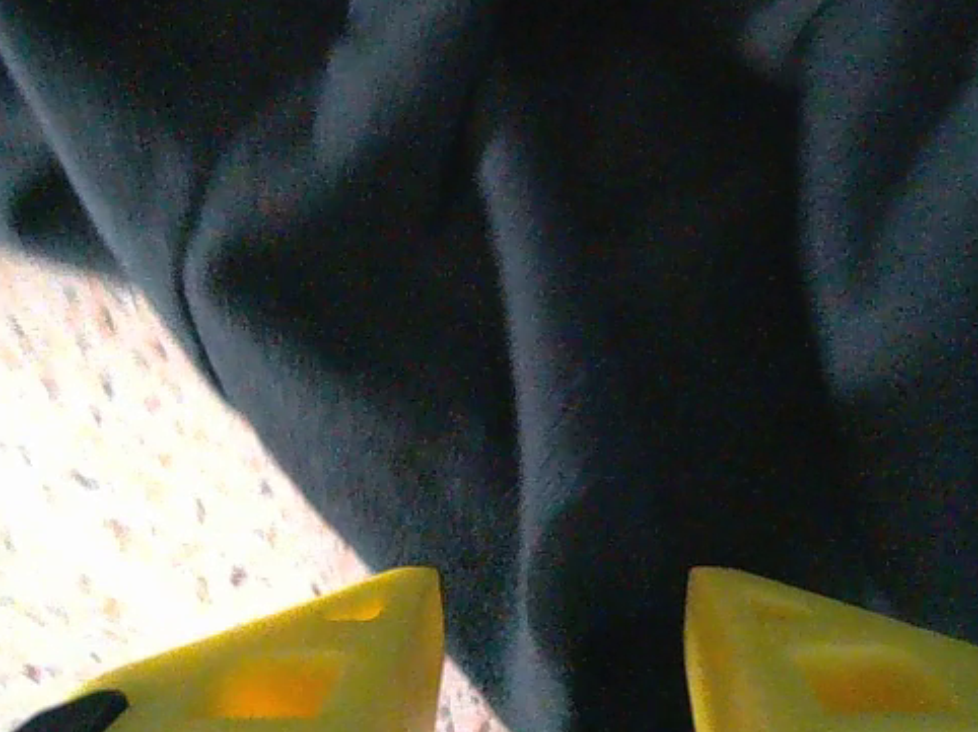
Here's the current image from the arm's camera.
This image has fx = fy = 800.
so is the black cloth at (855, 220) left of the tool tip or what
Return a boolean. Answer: False
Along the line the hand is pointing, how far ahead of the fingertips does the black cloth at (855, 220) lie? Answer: 24mm
